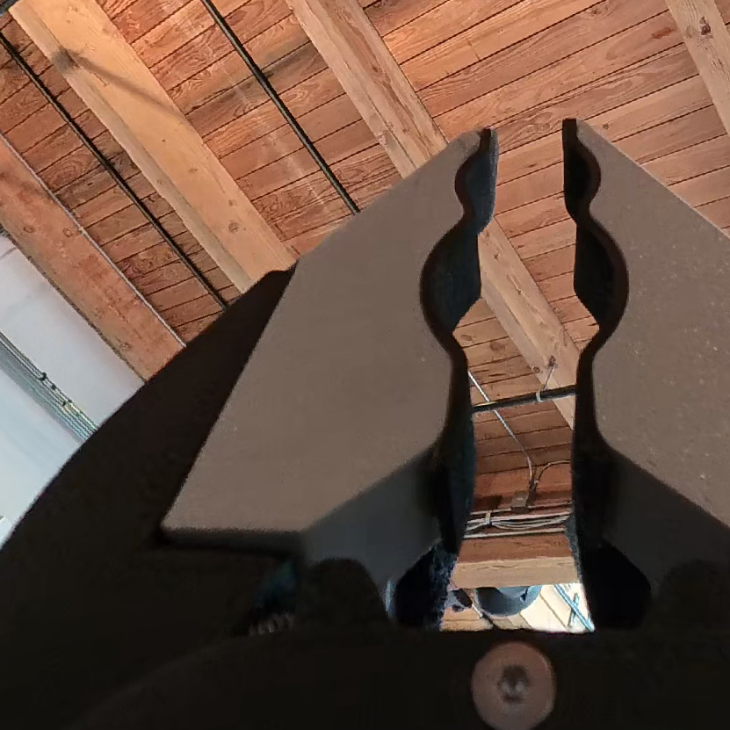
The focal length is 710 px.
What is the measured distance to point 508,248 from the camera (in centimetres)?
306.2

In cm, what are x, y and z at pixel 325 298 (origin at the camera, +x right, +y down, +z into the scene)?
(-0.4, -1.0, 9.5)

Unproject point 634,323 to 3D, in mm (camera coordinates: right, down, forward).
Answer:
(33, -5, 82)

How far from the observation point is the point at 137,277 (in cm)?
464.8

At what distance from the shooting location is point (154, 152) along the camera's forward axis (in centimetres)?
340.4

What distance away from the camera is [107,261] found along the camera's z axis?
15.127ft

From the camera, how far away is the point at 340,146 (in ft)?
10.478

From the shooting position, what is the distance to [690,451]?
2.72 inches

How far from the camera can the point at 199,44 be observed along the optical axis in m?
3.171

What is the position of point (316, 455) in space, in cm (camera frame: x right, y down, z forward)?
(-0.4, 0.8, 7.8)

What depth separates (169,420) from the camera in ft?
0.279

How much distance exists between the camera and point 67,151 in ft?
13.552
